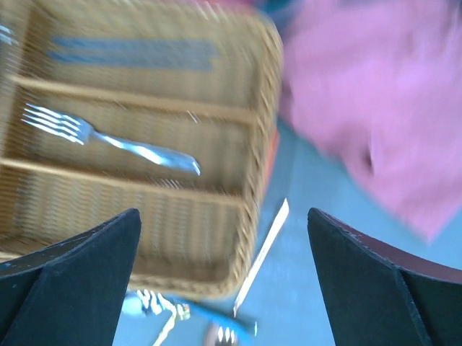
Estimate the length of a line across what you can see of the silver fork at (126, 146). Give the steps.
Real span ≈ 20.5 cm
Edges: (24, 112), (200, 172)
Apparent span = √((200 − 24)² + (172 − 112)²) = 186 px
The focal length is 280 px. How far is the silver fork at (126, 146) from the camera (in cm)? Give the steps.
Depth = focal length × real span / apparent span = 280 × 20.5 / 186 = 30.9 cm
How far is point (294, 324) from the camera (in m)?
0.349
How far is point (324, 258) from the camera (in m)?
0.125
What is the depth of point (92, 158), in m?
0.336
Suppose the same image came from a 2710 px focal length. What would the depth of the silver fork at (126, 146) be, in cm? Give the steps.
Depth = focal length × real span / apparent span = 2710 × 20.5 / 186 = 298.7 cm
